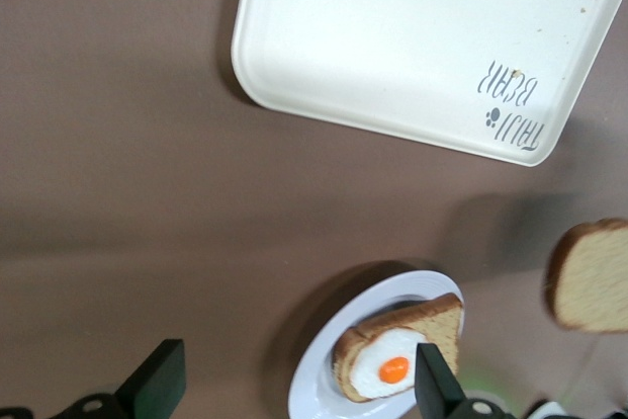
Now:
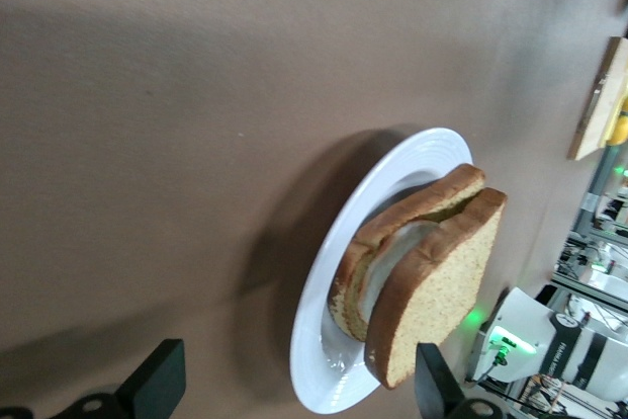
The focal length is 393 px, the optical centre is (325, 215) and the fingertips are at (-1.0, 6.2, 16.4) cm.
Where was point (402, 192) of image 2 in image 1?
[399, 304]
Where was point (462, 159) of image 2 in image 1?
[449, 290]
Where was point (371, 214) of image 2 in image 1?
[371, 314]
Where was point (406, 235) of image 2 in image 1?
[389, 335]
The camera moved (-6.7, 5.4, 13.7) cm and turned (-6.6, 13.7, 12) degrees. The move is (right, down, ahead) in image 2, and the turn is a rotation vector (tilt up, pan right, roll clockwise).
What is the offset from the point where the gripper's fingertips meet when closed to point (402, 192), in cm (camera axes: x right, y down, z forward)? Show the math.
Same point in image 1: (399, 304)
Lens distortion: small
Corrected for the turn = (399, 304) rotated by (6.6, -13.7, -12) degrees = (316, 249)
Parallax in x = 316 - 402 = -86 px
Pixels from centre = 316 - 325 = -9 px
Depth = (focal length · move right - pixels from centre · move ahead) / parallax = (393 · (-6.7) - (-9) · 13.7) / (-86) = (-2633.1 - (-123.3)) / (-86) = -2509.8 / (-86) = 29.2 cm
Right of the camera = (x - centre x) · depth / focal length = (402 - 325) · 29.2 / 393 = 5.7 cm
Down from the camera = (y - centre y) · depth / focal length = (192 - 215) · 29.2 / 393 = -1.7 cm
From the fingertips = (right, down, depth) - fingertips = (5.7, -1.7, 29.2) - (-1.0, 6.2, 16.4) = (6.7, -7.9, 12.8) cm
Is that point where the fingertips would close? no
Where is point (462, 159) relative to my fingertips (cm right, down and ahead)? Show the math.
Same point in image 1: (449, 290)
Lens distortion: small
Corrected for the turn = (449, 290) rotated by (6.6, -13.7, -12) degrees = (358, 225)
Parallax in x = 358 - 462 = -104 px
Pixels from centre = 358 - 325 = 33 px
Depth = (focal length · move right - pixels from centre · move ahead) / parallax = (393 · (-6.7) - 33 · 13.7) / (-104) = (-2633.1 - 452.1) / (-104) = -3085.2 / (-104) = 29.7 cm
Right of the camera = (x - centre x) · depth / focal length = (462 - 325) · 29.7 / 393 = 10.4 cm
Down from the camera = (y - centre y) · depth / focal length = (159 - 215) · 29.7 / 393 = -4.2 cm
From the fingertips = (right, down, depth) - fingertips = (10.4, -4.2, 29.7) - (-1.0, 6.2, 16.4) = (11.4, -10.4, 13.3) cm
Is that point where the fingertips would close? no
